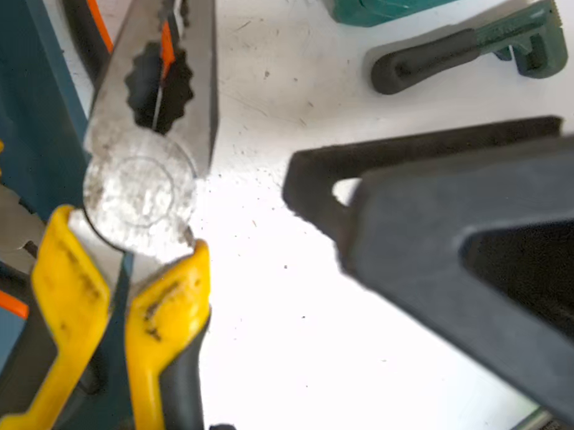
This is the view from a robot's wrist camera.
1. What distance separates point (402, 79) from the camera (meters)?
0.317 m
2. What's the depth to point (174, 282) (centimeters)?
7.1 cm
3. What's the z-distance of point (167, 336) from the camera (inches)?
2.7 in
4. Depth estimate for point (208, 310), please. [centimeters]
7.5 cm
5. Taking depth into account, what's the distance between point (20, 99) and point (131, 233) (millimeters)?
130 mm
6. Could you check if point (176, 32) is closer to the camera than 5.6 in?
Yes
